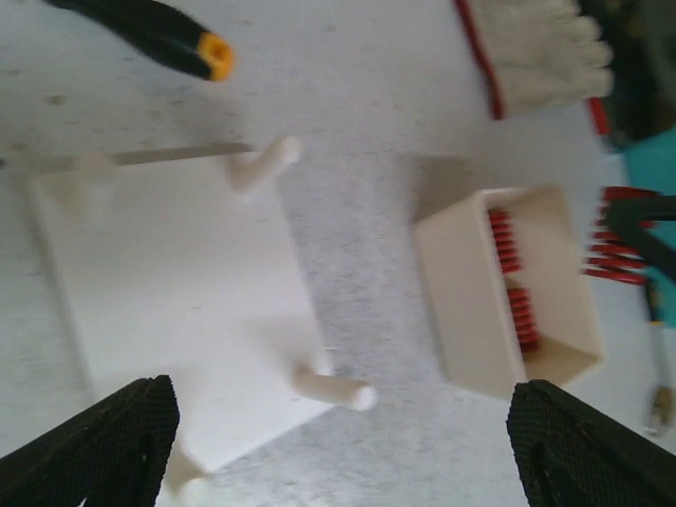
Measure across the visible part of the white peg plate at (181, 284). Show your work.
Real span ≈ 12.0 cm
Opposite edges: (76, 348), (304, 278)
Span in the image = √((304 − 76)² + (348 − 278)²) = 239 px
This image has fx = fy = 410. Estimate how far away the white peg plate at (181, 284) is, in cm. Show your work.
Distance from the camera = focal length × real span ÷ span in the image = 410 × 12.0 ÷ 239 = 20.6 cm
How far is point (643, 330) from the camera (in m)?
0.530
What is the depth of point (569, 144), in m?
0.500
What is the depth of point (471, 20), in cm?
40.1
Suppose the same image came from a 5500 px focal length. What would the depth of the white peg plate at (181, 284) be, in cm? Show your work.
Distance from the camera = focal length × real span ÷ span in the image = 5500 × 12.0 ÷ 239 = 276.2 cm
